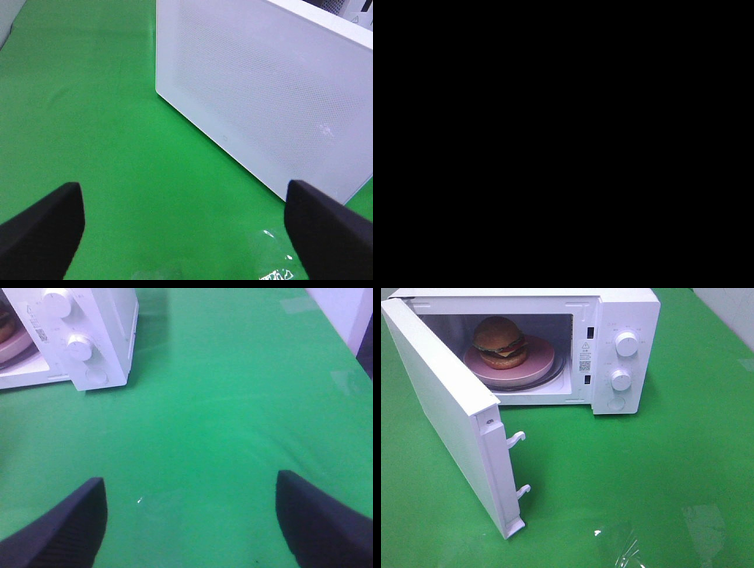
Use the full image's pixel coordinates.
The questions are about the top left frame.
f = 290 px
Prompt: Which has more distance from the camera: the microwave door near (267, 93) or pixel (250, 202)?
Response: Pixel (250, 202)

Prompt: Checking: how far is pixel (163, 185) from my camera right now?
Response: 42.3 cm

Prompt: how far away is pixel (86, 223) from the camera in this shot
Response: 38.0 cm

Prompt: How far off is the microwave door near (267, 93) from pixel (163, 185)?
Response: 20.1 cm

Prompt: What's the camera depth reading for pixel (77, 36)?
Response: 69.2 cm

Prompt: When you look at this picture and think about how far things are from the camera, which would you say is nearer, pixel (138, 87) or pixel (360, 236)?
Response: Pixel (360, 236)

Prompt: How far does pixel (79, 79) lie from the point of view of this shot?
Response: 58.3 cm

